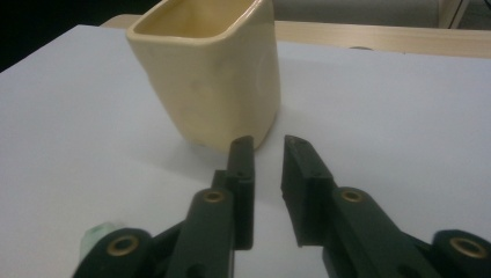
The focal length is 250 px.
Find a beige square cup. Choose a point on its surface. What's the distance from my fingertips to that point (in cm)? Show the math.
Where the fingertips would meet: at (264, 158), depth ≈ 11.2 cm
Beige square cup: at (202, 41), depth ≈ 14.4 cm
Forward = object depth - fingertip depth = 14.4 - 11.2 = 3.2 cm
Right of the fingertips ≈ -3.3 cm
Down from the fingertips ≈ -6.5 cm
Straight-line distance = √(forward² + right² + down²) = √(3.2² + (-3.3)² + (-6.5)²) = 8.0 cm
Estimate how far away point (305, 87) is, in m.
0.27
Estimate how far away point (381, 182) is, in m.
0.19
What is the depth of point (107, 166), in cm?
24.8
